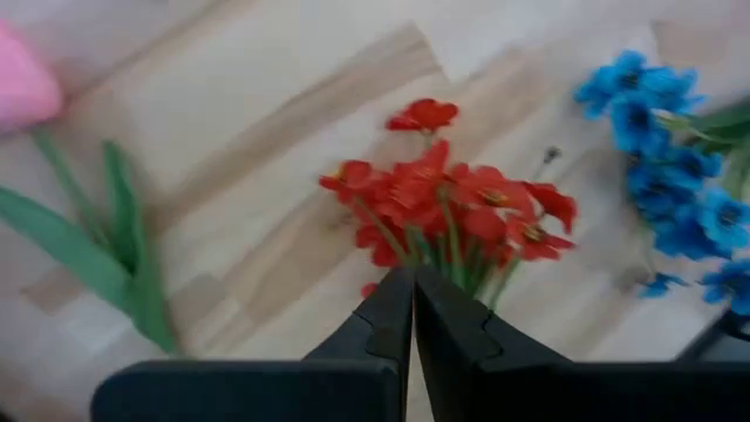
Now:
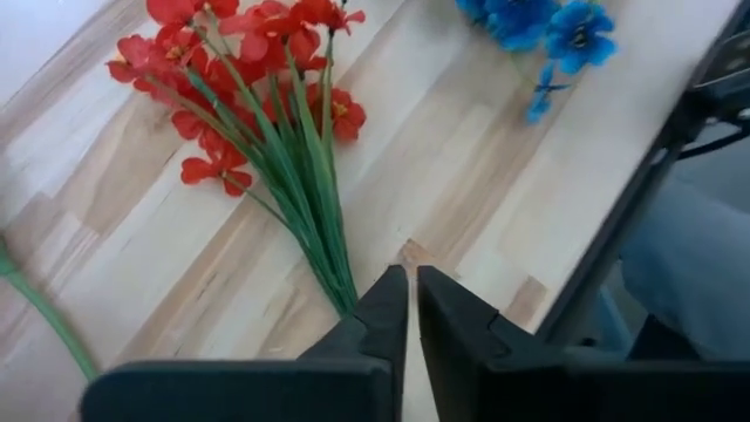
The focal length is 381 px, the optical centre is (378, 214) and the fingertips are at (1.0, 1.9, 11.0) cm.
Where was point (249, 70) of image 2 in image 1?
[467, 236]
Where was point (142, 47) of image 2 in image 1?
[366, 173]
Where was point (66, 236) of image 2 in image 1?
[223, 318]
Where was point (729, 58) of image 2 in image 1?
out of view
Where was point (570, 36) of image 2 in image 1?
[727, 281]
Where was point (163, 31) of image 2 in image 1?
[397, 172]
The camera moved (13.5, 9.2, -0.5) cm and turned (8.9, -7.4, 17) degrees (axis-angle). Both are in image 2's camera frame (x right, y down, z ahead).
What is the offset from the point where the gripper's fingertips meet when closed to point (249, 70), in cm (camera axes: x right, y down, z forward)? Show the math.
Same point in image 1: (467, 236)
Lens distortion: small
Without the rotation = (467, 236) rotated by (-8.9, 7.4, -17) degrees = (534, 261)
Shift in x = 534 − 249 = 285 px
Pixels from centre = 534 − 378 = 156 px
Depth = (focal length × move right − pixels from centre × move ahead) ÷ shift = (381 × 13.5 − 156 × (-0.5)) ÷ 285 = (5143.5 − (-78)) ÷ 285 = 5221.5 ÷ 285 = 18.3 cm
Right of the camera = (x − centre x) × depth ÷ focal length = (249 − 378) × 18.3 ÷ 381 = -6.2 cm
Down from the camera = (y − centre y) × depth ÷ focal length = (70 − 214) × 18.3 ÷ 381 = -6.9 cm
Offset = (right, down, depth) − fingertips = (-6.2, -6.9, 18.3) − (1.0, 1.9, 11.0) = (-7.2, -8.8, 7.3) cm
If I closed now, would that point be between the fingertips? no
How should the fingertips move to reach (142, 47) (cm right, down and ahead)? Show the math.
Same point in image 1: (366, 173)
Lens distortion: small
Without the rotation = (366, 173) rotated by (-8.9, 7.4, -17) degrees = (412, 230)
Shift in x = 412 − 142 = 270 px
Pixels from centre = 412 − 378 = 34 px
Depth = (focal length × move right − pixels from centre × move ahead) ÷ shift = (381 × 13.5 − 34 × (-0.5)) ÷ 270 = (5143.5 − (-17)) ÷ 270 = 5160.5 ÷ 270 = 19.1 cm
Right of the camera ≈ -12.0 cm
Down from the camera ≈ -8.5 cm
Offset = (right, down, depth) − fingertips = (-12.0, -8.5, 19.1) − (1.0, 1.9, 11.0) = (-13.0, -10.4, 8.1) cm
If I closed now, would that point be between the fingertips? no
